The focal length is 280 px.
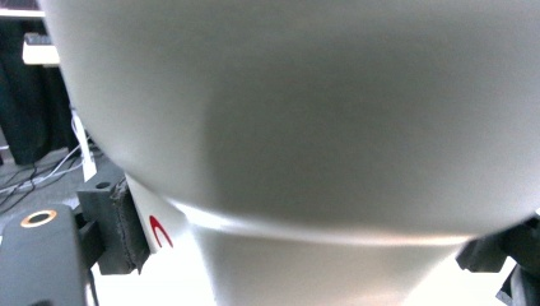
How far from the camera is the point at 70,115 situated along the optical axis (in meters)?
1.726

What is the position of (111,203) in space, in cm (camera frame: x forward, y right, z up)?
(7.3, -4.2, -1.3)

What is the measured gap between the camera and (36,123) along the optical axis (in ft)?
5.461

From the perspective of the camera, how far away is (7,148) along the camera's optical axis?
1.702 meters

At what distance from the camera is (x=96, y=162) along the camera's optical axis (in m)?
1.530

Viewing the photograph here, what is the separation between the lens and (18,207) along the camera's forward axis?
142.8 cm

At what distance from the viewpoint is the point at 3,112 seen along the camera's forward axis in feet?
5.100

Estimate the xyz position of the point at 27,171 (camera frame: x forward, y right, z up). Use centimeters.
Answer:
(166.3, -147.3, -11.0)

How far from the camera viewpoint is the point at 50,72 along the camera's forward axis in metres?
1.594

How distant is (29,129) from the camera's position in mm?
1659

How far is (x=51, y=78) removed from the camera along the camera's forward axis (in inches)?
63.46
